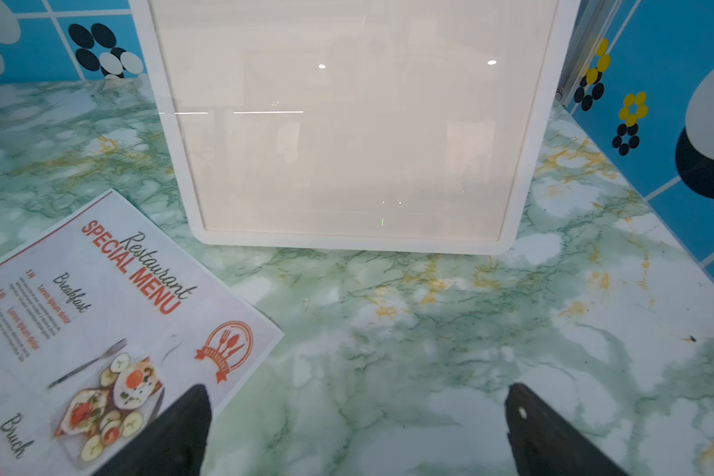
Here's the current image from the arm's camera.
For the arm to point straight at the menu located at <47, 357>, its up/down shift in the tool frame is 5 cm down.
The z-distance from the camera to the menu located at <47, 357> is 18 cm.
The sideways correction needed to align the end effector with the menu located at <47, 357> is 18 cm left.
